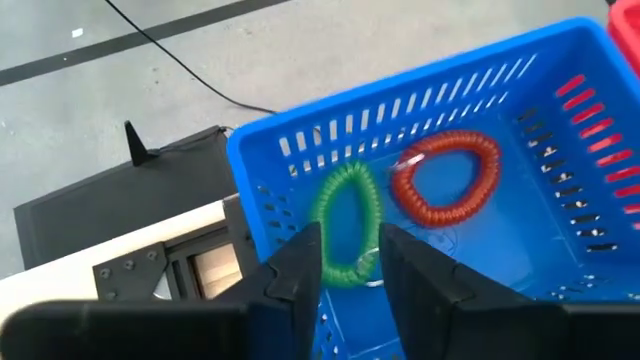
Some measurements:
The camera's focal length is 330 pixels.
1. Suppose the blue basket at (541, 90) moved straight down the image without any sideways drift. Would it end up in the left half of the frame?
no
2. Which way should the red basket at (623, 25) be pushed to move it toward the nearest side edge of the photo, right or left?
right
